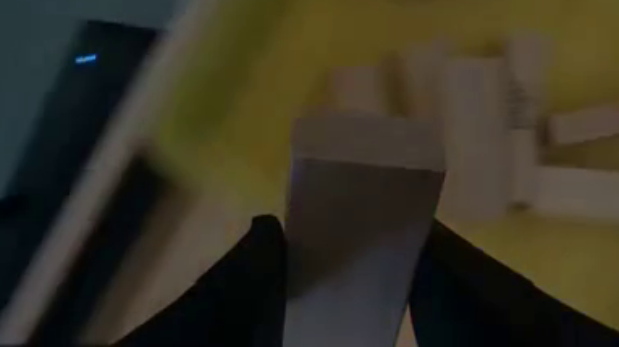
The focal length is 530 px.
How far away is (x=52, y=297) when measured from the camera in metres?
0.262

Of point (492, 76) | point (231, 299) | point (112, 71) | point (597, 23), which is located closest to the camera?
point (231, 299)

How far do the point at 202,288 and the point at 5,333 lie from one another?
0.252 m

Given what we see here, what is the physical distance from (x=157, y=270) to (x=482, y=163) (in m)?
0.171

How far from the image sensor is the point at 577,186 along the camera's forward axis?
24.0cm

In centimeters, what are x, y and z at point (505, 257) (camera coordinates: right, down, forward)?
(9.7, 4.2, 26.1)

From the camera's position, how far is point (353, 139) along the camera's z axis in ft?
0.281

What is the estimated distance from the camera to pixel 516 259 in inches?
10.28

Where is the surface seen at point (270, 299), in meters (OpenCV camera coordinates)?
(-0.006, 0.018, 0.075)

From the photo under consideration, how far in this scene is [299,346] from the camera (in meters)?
0.101

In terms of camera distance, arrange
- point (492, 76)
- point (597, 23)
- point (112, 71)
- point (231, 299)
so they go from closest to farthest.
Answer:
point (231, 299)
point (492, 76)
point (597, 23)
point (112, 71)

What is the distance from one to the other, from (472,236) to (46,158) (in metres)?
0.228

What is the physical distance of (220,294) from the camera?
7.1cm

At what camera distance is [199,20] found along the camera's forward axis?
20.3 cm

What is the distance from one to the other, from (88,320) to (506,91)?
0.777 ft

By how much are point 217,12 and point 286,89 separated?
66mm

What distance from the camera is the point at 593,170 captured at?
24.1 cm

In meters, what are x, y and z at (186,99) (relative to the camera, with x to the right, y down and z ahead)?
(-0.052, -0.032, 0.222)

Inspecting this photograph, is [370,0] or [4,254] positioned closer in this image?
[370,0]

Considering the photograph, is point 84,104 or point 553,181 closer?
point 553,181

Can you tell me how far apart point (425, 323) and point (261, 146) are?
18.3 centimetres

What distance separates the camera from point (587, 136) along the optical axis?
0.230 meters

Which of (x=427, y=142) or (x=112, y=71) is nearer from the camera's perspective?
(x=427, y=142)
